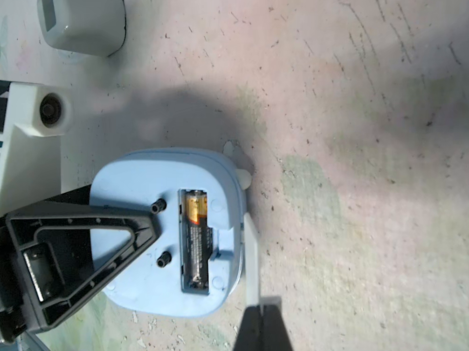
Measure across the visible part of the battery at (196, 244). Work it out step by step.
True size ≈ 5.6 cm
Edge pixels: (194, 190), (198, 293)
Size in the image = √((198 − 194)² + (293 − 190)²) = 103 px
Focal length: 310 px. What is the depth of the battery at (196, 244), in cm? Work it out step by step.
Depth = focal length × true size ÷ size in the image = 310 × 5.6 ÷ 103 = 16.9 cm
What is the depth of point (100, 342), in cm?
38.4
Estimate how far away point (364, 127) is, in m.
0.156
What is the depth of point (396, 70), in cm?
14.5
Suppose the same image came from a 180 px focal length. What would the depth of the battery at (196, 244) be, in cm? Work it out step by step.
Depth = focal length × true size ÷ size in the image = 180 × 5.6 ÷ 103 = 9.8 cm
